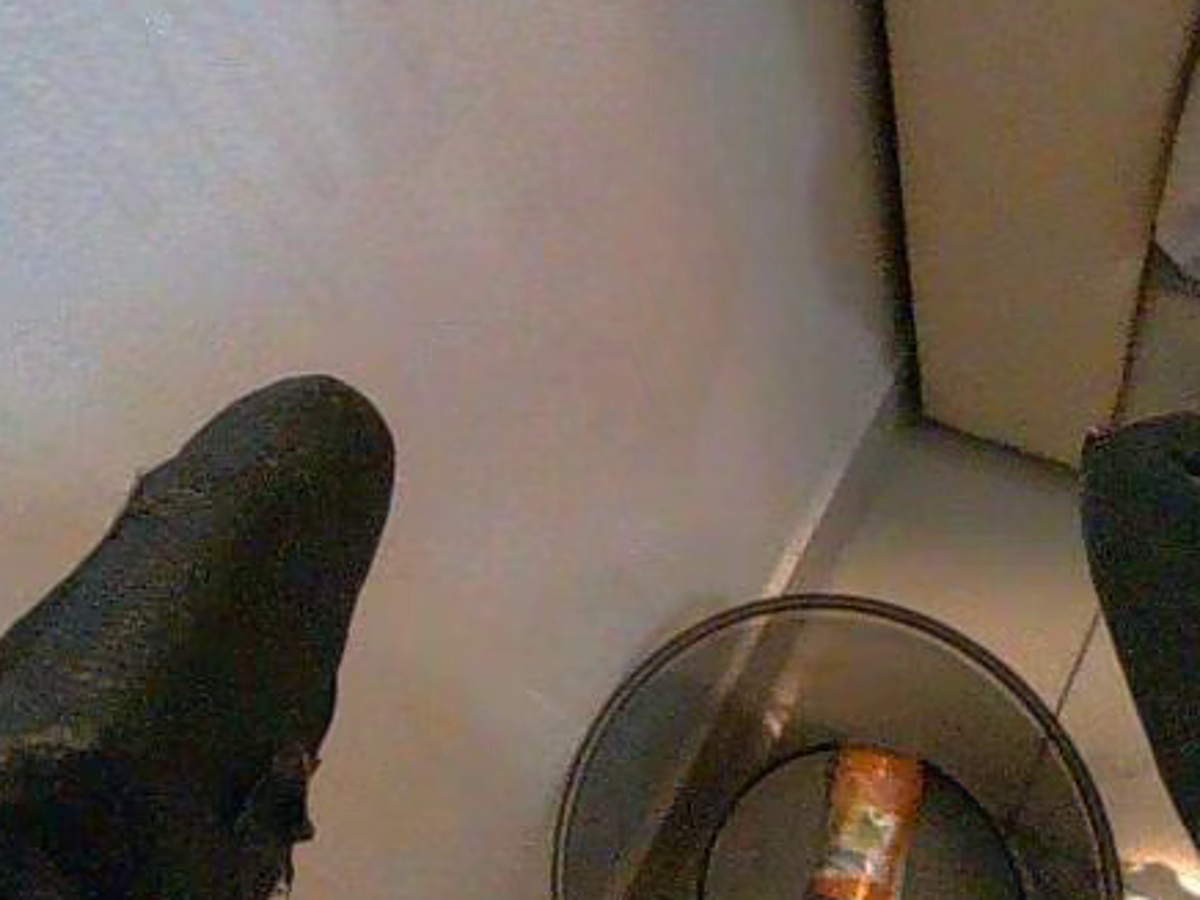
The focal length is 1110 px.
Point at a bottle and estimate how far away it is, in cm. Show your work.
Position in the image: (879, 788)
Edges: (813, 880), (900, 897)
Size in pixels = sqrt((900 - 813)^2 + (897 - 880)^2) = 89 px
Physical size: about 5.2 cm
Depth = focal length * physical size / size in pixels = 1110 * 5.2 / 89 = 64.9 cm
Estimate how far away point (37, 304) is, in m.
0.22
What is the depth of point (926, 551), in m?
0.82
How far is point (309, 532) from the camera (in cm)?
8.2
